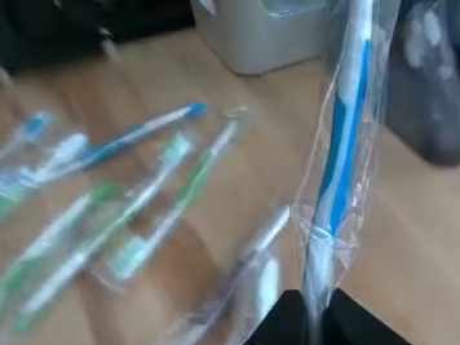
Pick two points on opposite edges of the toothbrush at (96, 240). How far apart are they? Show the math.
Real span ≈ 18.2 cm
Opposite edges: (15, 331), (188, 139)
Span in the image = √((188 - 15)² + (331 - 139)²) = 258 px
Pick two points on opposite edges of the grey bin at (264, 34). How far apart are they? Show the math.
Real span ≈ 13.1 cm
Opposite edges: (200, 37), (323, 37)
Span in the image = 323 - 200 = 123 px
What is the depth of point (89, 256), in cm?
27.9
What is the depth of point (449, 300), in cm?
26.6
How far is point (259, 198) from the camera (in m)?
0.32
